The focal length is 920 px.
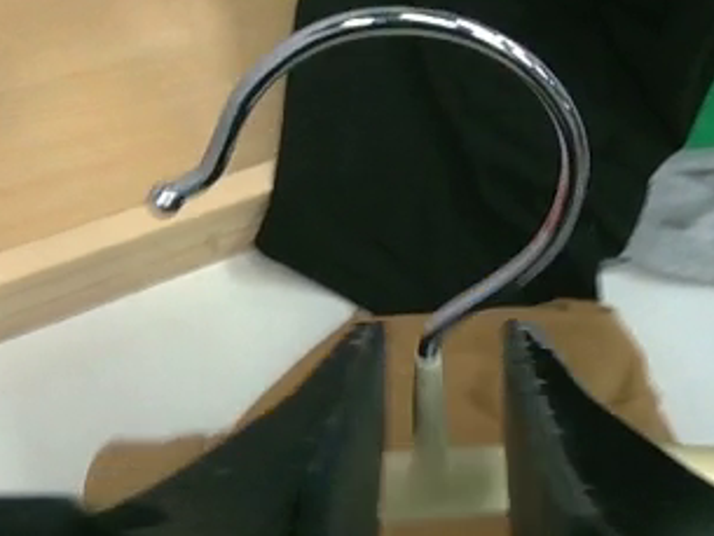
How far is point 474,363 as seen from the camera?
1.464 feet

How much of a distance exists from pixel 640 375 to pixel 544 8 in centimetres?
19.9

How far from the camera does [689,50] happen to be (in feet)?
1.500

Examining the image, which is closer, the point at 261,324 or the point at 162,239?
the point at 162,239

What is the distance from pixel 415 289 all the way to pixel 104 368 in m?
0.155

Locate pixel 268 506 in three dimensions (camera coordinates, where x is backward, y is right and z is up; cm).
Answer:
(-7.8, -0.7, -2.0)

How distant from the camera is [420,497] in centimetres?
16.1

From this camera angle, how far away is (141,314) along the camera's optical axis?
0.458 meters

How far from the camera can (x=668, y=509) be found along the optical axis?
74mm

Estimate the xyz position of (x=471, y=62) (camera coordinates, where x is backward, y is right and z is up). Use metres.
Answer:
(-0.467, 0.060, 0.107)

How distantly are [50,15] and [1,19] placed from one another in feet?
0.086

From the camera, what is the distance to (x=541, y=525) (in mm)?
90

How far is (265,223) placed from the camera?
453mm

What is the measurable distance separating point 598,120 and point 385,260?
0.146m

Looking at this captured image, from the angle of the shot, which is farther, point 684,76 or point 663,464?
point 684,76

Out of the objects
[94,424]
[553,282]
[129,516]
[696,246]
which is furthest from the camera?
[696,246]

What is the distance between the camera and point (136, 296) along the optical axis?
46.3 centimetres

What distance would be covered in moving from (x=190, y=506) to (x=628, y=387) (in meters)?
0.396

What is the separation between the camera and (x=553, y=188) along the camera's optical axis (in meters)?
0.452

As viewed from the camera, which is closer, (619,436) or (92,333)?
(619,436)

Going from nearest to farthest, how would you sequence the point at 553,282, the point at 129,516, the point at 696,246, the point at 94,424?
the point at 129,516 → the point at 94,424 → the point at 553,282 → the point at 696,246

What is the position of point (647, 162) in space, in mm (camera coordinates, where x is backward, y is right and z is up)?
(-510, 167, 60)

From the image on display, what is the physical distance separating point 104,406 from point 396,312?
14.6 centimetres
